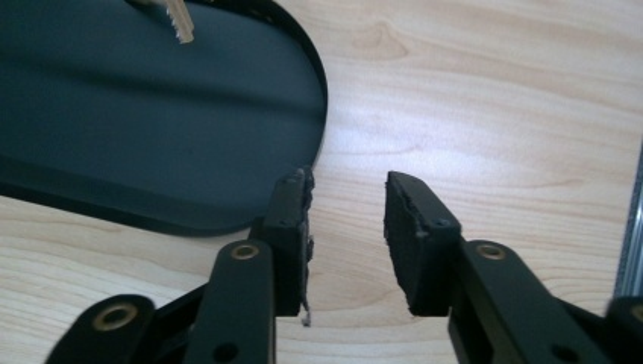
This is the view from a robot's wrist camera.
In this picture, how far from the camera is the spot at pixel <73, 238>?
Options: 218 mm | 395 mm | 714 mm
218 mm
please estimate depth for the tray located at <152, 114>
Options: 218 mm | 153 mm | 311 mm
218 mm
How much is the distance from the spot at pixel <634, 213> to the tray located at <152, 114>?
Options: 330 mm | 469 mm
330 mm
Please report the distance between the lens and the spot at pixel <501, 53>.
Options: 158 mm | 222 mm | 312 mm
222 mm
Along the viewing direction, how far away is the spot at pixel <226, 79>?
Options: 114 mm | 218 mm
218 mm
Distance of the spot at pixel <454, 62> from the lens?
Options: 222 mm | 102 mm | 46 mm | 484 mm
222 mm
